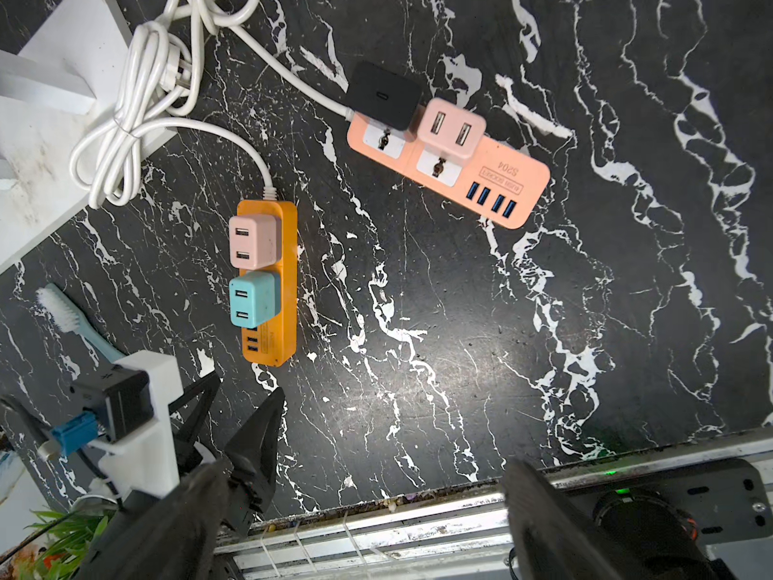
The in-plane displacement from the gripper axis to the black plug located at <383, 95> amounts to 1.0cm to the right and 10.1cm up.
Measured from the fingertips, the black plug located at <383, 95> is 20.8cm away.
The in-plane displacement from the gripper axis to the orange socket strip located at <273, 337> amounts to 9.6cm to the left and 9.9cm down.
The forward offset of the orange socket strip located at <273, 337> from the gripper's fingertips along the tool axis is 21.7cm.
